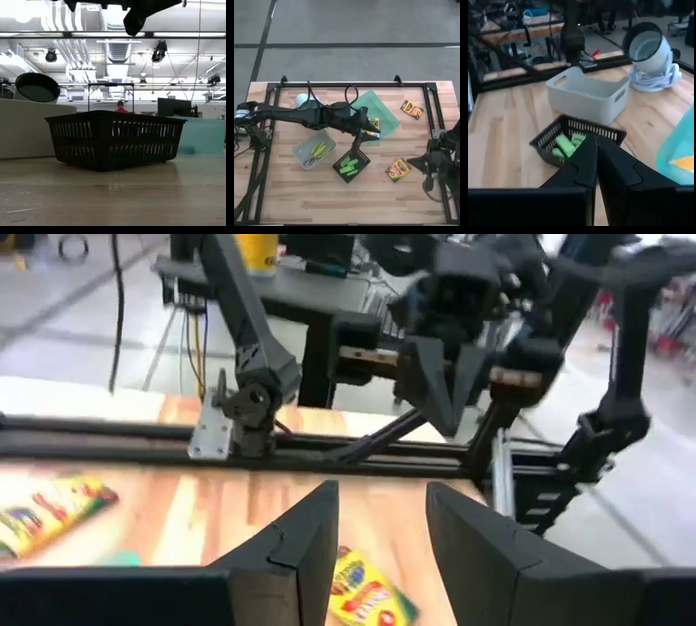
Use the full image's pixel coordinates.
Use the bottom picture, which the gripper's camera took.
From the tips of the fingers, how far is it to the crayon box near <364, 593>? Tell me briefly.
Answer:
The gap between the jaw tips and the crayon box near <364, 593> is about 31.4 cm.
